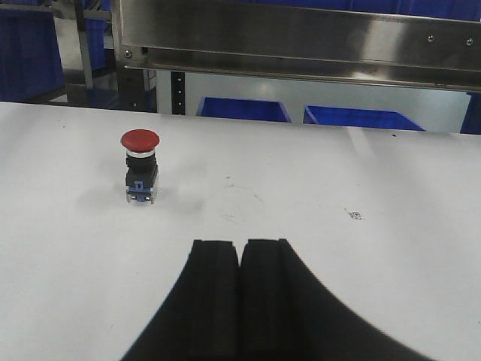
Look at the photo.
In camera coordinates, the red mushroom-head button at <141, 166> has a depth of 38.9 cm.
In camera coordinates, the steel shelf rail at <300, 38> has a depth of 52.8 cm.
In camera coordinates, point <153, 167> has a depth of 40.0 cm.
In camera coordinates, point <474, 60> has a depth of 56.3 cm.
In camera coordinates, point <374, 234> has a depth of 40.0 cm.
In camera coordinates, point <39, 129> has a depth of 51.3 cm.
